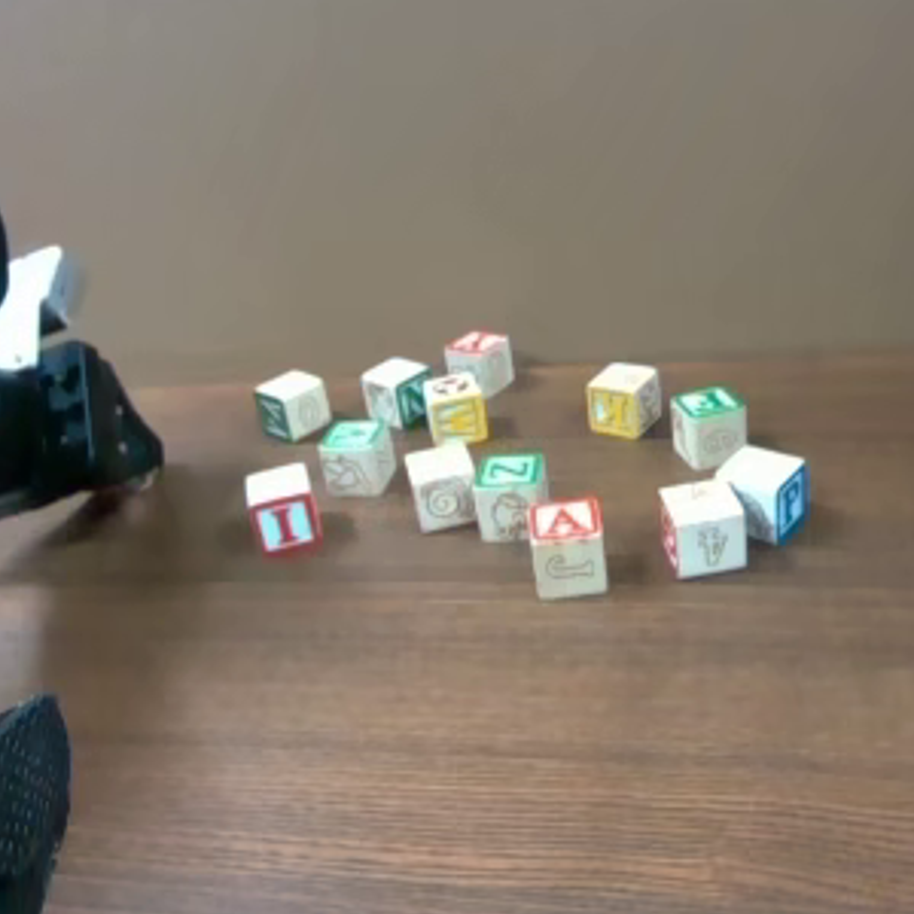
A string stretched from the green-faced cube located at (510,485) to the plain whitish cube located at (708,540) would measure 96 mm.
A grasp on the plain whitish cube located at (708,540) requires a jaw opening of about 34 mm.
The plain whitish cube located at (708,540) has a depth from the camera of 416 mm.
